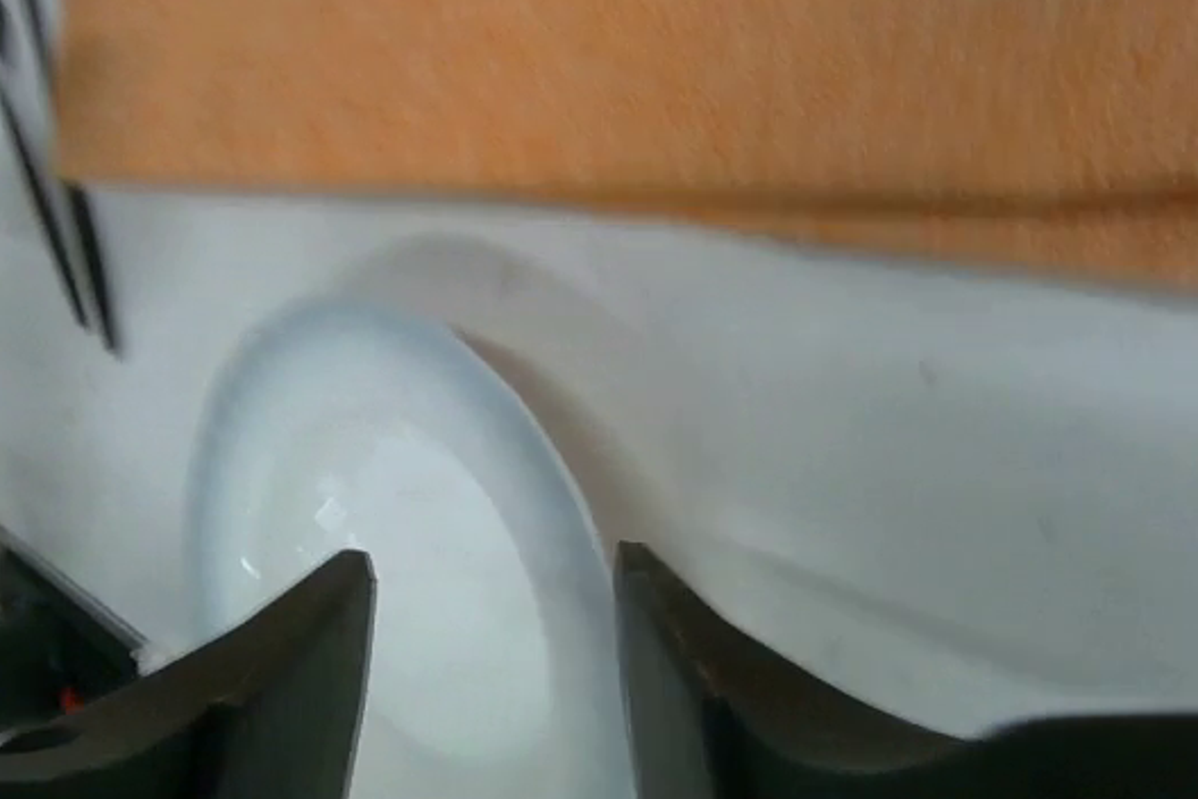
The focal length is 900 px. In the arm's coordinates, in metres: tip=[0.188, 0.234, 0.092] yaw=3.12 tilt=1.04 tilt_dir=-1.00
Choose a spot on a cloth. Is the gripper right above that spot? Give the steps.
Cloth: at (951, 78)
Going straight down, the gripper lands at: (711, 517)
Error right in the image ≈ 0.053 m
Error up in the image ≈ 0.078 m
Image right, in the arm's axes = (cos(yaw), sin(yaw)) = (cos(3.12), sin(3.12)) = (-1.000, 0.022)
Image up, in the arm's axes = (-sin(yaw), cos(yaw)) = (-0.022, -1.000)
Move = error right × image right + error up × image up = 0.053 × (-1.000, 0.022) + 0.078 × (-0.022, -1.000) = (-0.055, -0.077) m
New position = tip + move = (0.188, 0.234) + (-0.055, -0.077) = (0.133, 0.157) m
Distance to move = √((-0.055)² + (-0.077)²) = 0.095 m
Lined up (within 0.02 m)? 0.095 ≥ 0.02, so no
